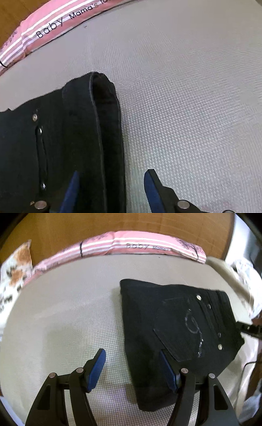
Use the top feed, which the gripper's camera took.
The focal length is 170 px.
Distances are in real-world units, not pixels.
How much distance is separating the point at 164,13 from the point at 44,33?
322 mm

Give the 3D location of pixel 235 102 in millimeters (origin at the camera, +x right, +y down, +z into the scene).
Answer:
(120, -9, 163)

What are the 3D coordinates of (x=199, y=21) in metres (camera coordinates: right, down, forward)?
(0.129, -0.160, 0.259)

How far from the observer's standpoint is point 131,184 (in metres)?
0.15

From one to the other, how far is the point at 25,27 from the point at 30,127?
38.6 centimetres

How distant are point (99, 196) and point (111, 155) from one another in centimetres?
4.5

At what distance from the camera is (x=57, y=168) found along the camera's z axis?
149mm

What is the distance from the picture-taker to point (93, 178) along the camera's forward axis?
129 millimetres

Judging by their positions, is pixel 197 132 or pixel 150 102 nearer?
pixel 197 132

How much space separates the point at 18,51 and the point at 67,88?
413 mm

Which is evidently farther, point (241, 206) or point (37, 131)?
point (37, 131)

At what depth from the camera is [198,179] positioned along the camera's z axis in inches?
5.35

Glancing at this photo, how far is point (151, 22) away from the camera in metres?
0.30

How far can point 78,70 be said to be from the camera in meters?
0.29

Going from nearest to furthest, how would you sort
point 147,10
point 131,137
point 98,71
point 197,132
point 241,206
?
point 241,206, point 197,132, point 131,137, point 98,71, point 147,10

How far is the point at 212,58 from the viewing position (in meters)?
0.20

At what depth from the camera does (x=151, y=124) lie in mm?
183

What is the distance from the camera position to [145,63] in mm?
239

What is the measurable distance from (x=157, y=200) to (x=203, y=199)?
0.07 meters

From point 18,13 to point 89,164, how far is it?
0.67m

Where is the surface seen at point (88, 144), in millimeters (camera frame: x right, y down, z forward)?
(-38, 33, 141)

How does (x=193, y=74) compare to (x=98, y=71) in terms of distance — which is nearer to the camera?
(x=193, y=74)

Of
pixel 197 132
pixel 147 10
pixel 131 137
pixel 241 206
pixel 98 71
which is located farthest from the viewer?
pixel 147 10
